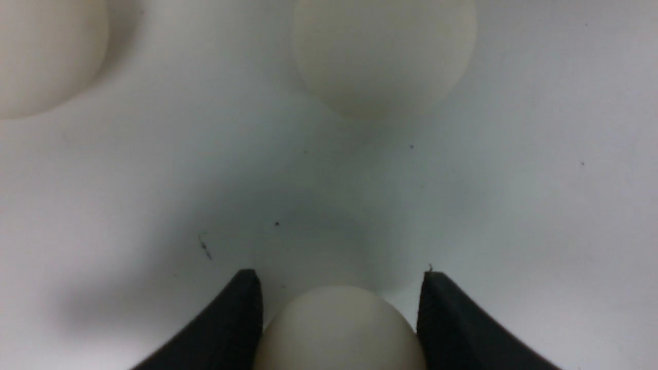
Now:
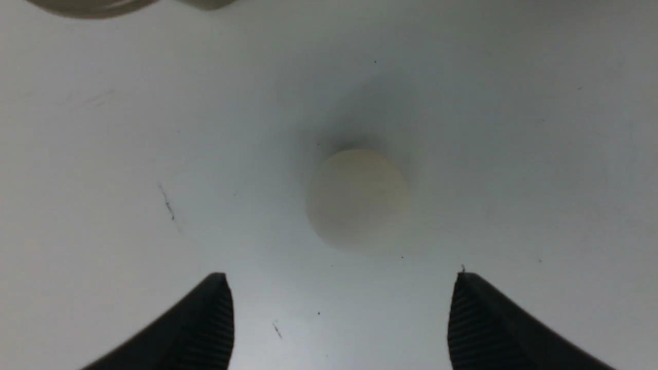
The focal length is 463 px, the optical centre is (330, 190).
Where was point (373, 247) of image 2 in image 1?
[386, 133]
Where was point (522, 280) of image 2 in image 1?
[582, 197]
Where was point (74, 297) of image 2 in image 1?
out of view
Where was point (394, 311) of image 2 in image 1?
[409, 237]
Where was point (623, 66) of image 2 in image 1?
out of view
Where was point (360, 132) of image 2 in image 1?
out of view
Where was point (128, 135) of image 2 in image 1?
out of view
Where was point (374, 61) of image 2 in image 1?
out of view
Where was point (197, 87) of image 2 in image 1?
out of view
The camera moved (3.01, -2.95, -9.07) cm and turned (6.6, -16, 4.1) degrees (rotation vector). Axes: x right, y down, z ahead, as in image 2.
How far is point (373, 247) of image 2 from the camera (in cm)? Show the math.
Match in image 1: (386, 133)
Lens distortion: small
Without the rotation = (386, 133) rotated by (-6.6, 16, -4.1) degrees = (522, 176)
Parallax in x = 522 - 373 = 149 px
Pixels from centre = 522 - 330 = 192 px
Depth = (focal length * move right - pixels from centre * move ahead) / parallax = (463 * 3.01 - 192 * (-9.07)) / 149 = (1393.63 - (-1741.44)) / 149 = 3135.07 / 149 = 21.0 cm
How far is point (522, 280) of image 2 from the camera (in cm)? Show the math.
Match in image 1: (582, 197)
Lens distortion: small
Without the rotation = (582, 197) rotated by (-6.6, 16, -4.1) degrees = (791, 231)
Parallax in x = 791 - 522 = 269 px
Pixels from centre = 791 - 330 = 461 px
Depth = (focal length * move right - pixels from centre * move ahead) / parallax = (463 * 3.01 - 461 * (-9.07)) / 269 = (1393.63 - (-4181.27)) / 269 = 5574.9 / 269 = 20.7 cm
